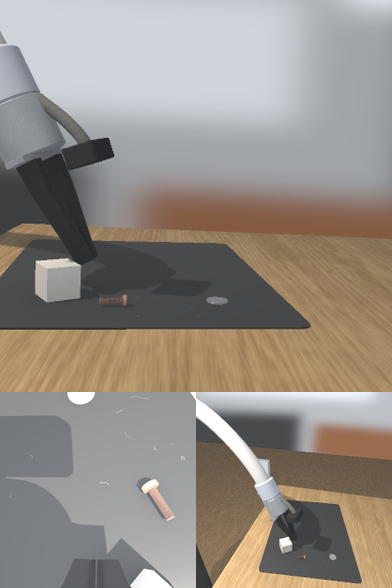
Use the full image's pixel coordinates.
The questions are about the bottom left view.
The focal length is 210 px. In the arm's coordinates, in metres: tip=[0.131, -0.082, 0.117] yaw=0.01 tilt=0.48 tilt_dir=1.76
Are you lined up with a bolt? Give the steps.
Bolt: at (157, 498)
Going straight down, the gripper lands at: (101, 574)
Error right in the image ≈ 0.037 m
Error up in the image ≈ 0.047 m
Image right, in the arm's axes = (cos(yaw), sin(yaw)) = (cos(0.01), sin(0.01)) = (1.000, 0.010)
Image up, in the arm's axes = (-sin(yaw), cos(yaw)) = (-0.010, 1.000)
Move = error right · image right + error up · image up = 0.037 · (1.000, 0.010) + 0.047 · (-0.010, 1.000) = (0.037, 0.047) m
Target = tip + move = (0.131, -0.082) + (0.037, 0.047) = (0.168, -0.035) m
Length of the move = √(0.037² + 0.047²) = 0.060 m
Lined up (within 0.02 m)? 0.060 ≥ 0.02, so no
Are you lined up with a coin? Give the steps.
Coin: at (80, 397)
Going straight down, the gripper lands at: (101, 574)
Error right in the image ≈ -0.020 m
Error up in the image ≈ 0.138 m
Image right, in the arm's axes = (cos(yaw), sin(yaw)) = (cos(0.01), sin(0.01)) = (1.000, 0.010)
Image up, in the arm's axes = (-sin(yaw), cos(yaw)) = (-0.010, 1.000)
Move = error right · image right + error up · image up = -0.020 · (1.000, 0.010) + 0.138 · (-0.010, 1.000) = (-0.021, 0.138) m
Target = tip + move = (0.131, -0.082) + (-0.021, 0.138) = (0.110, 0.056) m
Length of the move = √((-0.021)² + 0.138²) = 0.140 m
Lined up (within 0.02 m)? 0.140 ≥ 0.02, so no
